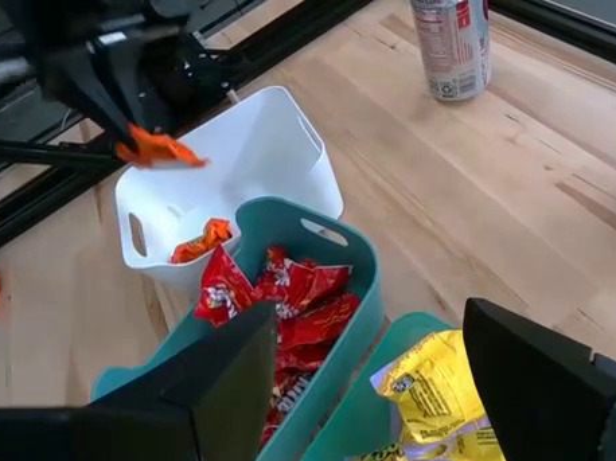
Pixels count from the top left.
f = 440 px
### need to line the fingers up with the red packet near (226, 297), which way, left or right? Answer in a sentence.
Compared with the jaws, the red packet near (226, 297) is off to the left.

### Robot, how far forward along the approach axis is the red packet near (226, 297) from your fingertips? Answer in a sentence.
Measured along the approach axis, the fingertips are short of the red packet near (226, 297) by 20 centimetres.

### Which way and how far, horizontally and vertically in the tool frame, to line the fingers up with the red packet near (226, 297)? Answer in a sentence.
Aligning the claw with the red packet near (226, 297) in gripper coordinates takes 9 centimetres left and 10 centimetres down.

